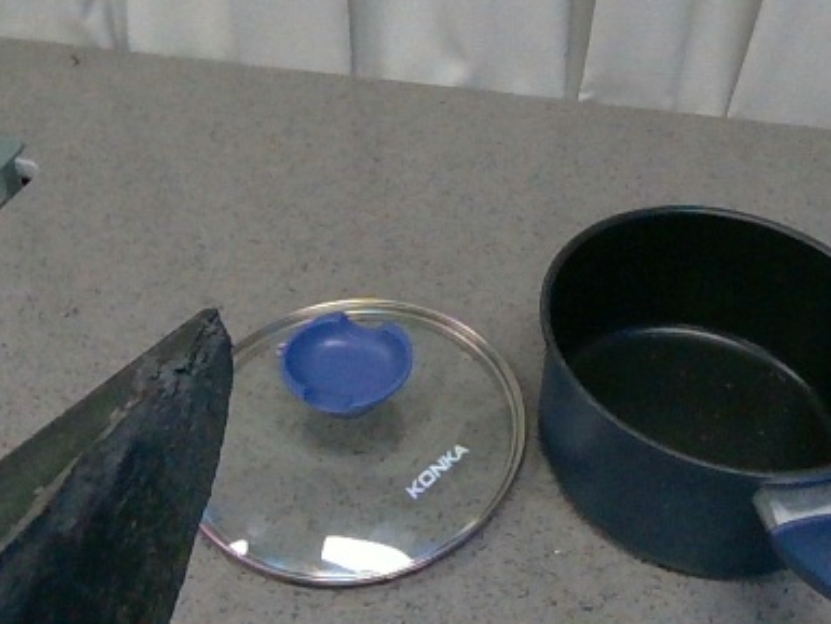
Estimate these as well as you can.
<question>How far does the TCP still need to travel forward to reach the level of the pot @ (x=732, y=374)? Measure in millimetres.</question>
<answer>275 mm</answer>
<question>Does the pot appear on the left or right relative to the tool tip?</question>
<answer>right</answer>
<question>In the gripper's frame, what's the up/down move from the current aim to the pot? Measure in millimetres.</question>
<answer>257 mm down</answer>
